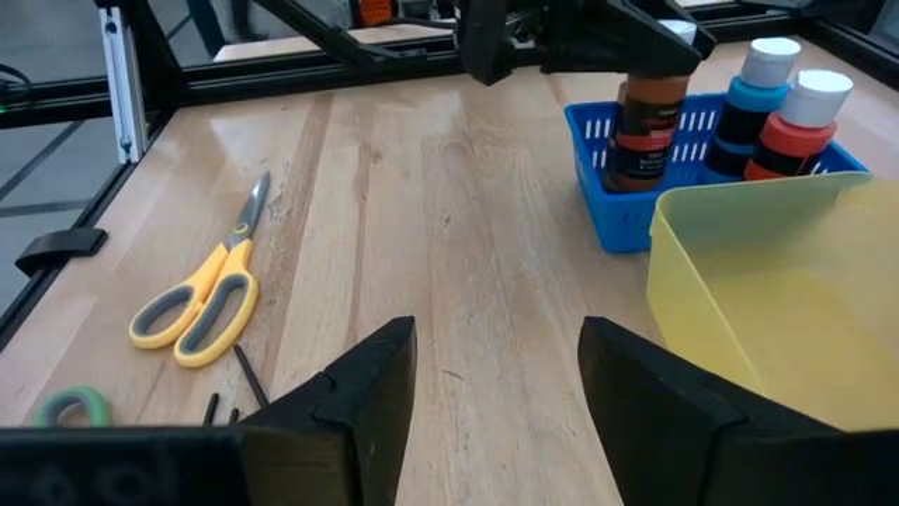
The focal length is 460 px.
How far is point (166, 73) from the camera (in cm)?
49.8
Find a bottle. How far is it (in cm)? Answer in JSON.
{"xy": [801, 127], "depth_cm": 25.6}
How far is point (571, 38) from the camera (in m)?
0.25
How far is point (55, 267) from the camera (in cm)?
34.3
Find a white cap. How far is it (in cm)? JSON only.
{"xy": [819, 86], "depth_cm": 24.2}
